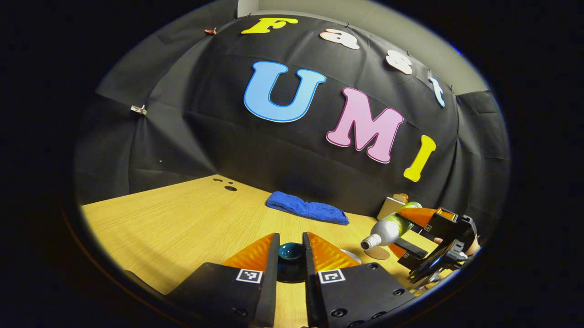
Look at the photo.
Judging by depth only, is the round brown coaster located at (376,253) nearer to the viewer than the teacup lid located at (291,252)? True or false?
False

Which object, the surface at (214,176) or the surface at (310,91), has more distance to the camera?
surface at (214,176)

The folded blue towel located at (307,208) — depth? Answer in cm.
60.1

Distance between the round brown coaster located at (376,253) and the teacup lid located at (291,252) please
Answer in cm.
38.6

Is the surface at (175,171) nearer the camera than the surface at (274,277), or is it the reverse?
surface at (274,277)

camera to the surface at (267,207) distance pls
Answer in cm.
52.8

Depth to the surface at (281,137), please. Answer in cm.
65.3

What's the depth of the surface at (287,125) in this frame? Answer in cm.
63.7

